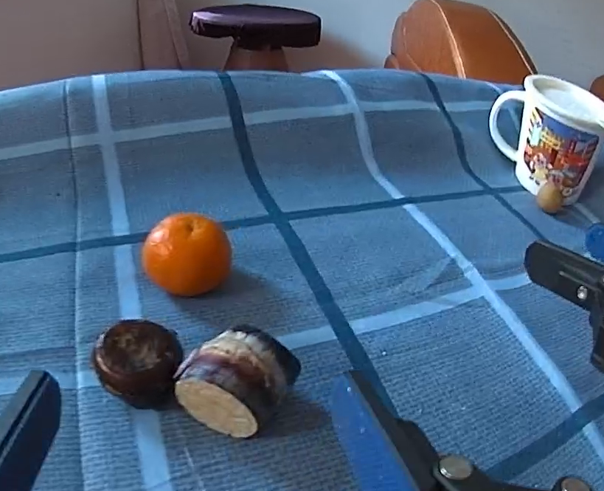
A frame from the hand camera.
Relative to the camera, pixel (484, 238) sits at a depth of 32.1 cm.
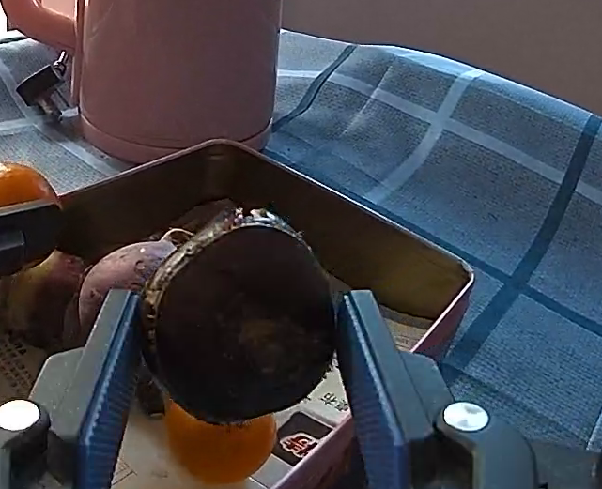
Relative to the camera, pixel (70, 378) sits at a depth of 8.8 cm.
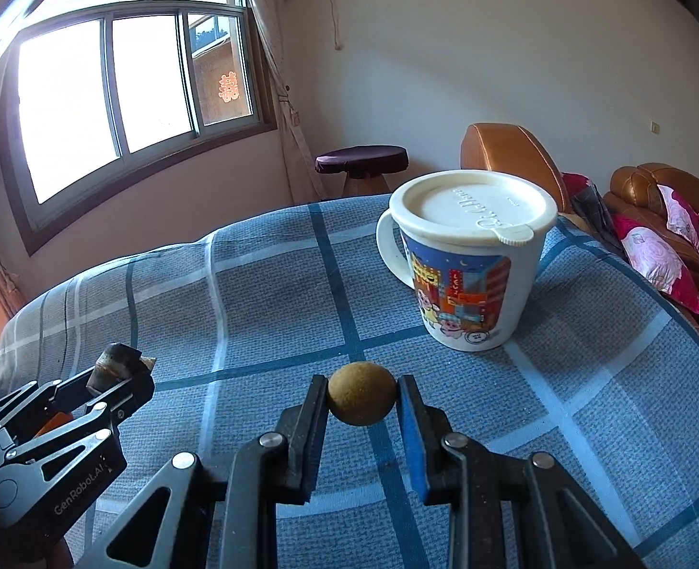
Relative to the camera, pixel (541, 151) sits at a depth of 83.9 cm.
